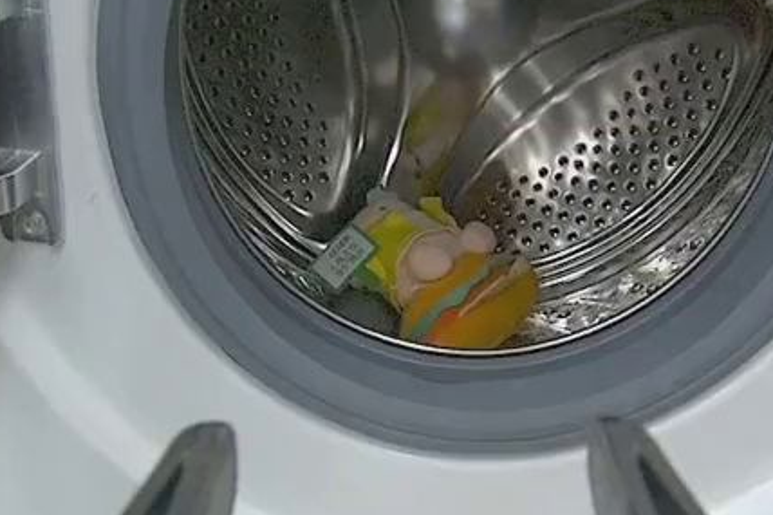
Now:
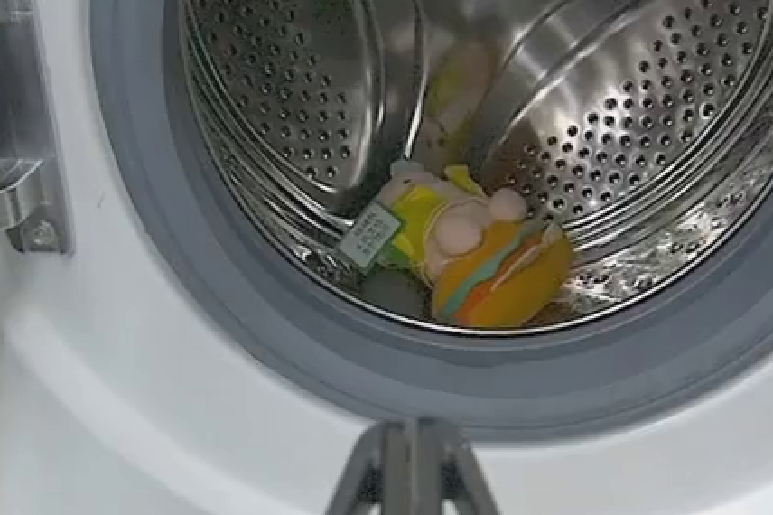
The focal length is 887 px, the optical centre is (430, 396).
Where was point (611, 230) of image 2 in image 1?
[576, 269]
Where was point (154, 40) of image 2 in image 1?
[159, 46]
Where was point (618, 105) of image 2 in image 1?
[587, 150]
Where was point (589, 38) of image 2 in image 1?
[562, 85]
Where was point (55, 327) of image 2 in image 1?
[37, 318]
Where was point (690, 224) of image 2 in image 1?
[651, 267]
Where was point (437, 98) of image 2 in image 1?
[416, 132]
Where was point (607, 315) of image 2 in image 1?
[569, 341]
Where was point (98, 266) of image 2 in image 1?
[85, 259]
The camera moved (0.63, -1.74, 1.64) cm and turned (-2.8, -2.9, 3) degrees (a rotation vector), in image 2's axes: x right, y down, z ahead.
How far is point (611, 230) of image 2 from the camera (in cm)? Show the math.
In image 1: (576, 269)
Lens distortion: small
Without the rotation = (576, 269) rotated by (2.8, 2.9, -3) degrees = (616, 214)
Shift in y = 214 − 230 = -16 px
Pixels from centre = 214 − 396 = -182 px
Depth = (focal length × move down − pixels from centre × move ahead) / shift = (887 × (-1.74) − (-182) × 1.64) / (-16) = (-1543.38 − (-298.48)) / (-16) = -1244.9 / (-16) = 77.8 cm
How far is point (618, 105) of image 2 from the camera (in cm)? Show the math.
In image 1: (587, 150)
Lens distortion: small
Without the rotation = (587, 150) rotated by (2.8, 2.9, -3) degrees = (622, 91)
Shift in y = 91 − 105 = -14 px
Pixels from centre = 91 − 396 = -305 px
Depth = (focal length × move down − pixels from centre × move ahead) / shift = (887 × (-1.74) − (-305) × 1.64) / (-14) = (-1543.38 − (-500.2)) / (-14) = -1043.18 / (-14) = 74.5 cm
